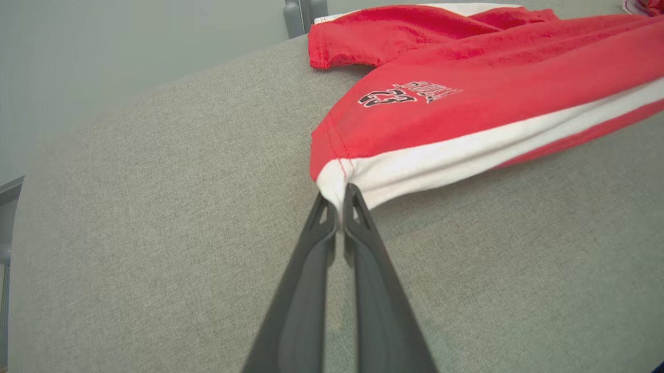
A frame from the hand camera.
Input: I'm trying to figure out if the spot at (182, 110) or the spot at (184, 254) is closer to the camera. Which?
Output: Going with the spot at (184, 254).
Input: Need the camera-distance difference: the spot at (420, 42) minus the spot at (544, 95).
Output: 0.138 m farther.
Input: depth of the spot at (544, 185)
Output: 0.234 m.
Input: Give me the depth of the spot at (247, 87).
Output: Roughly 0.303 m from the viewpoint.
